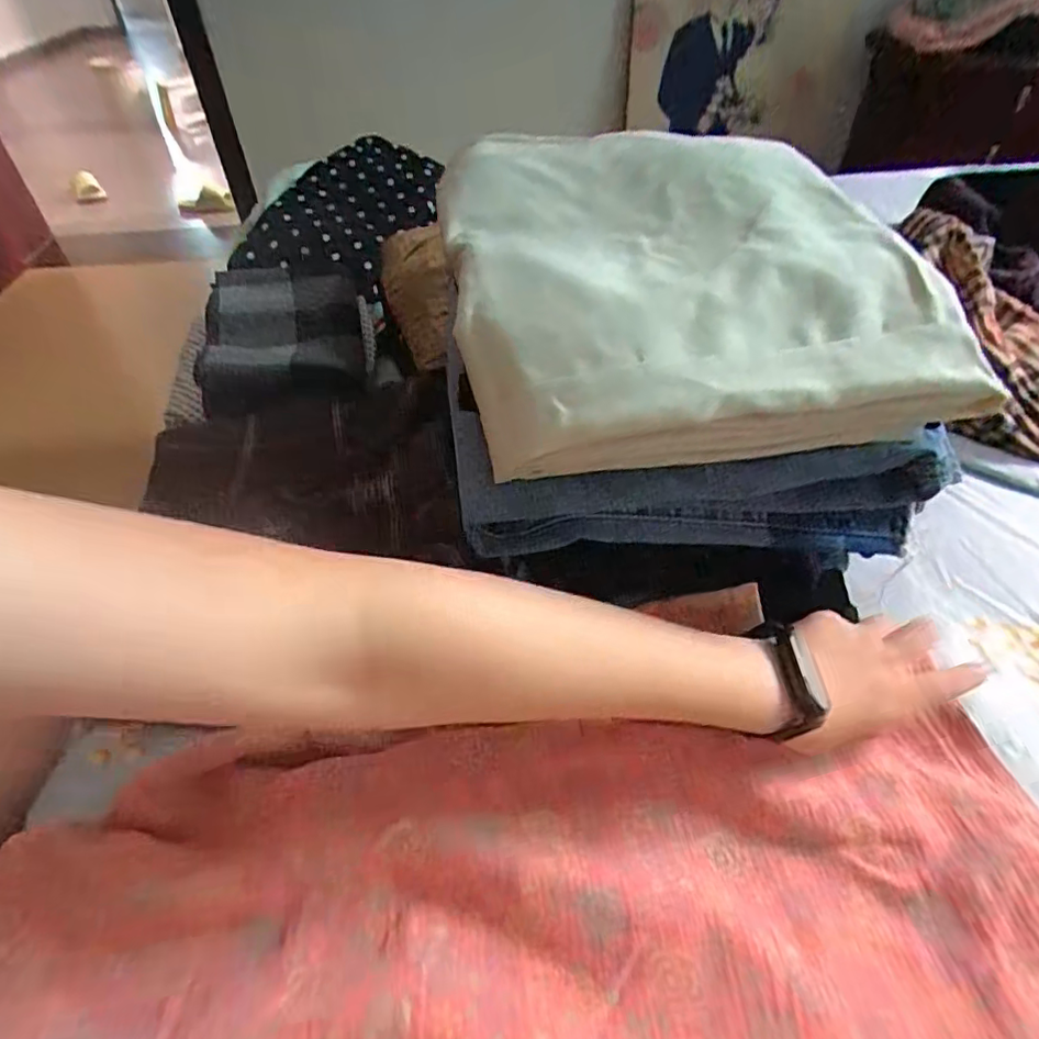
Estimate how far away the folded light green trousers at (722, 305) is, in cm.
33.5
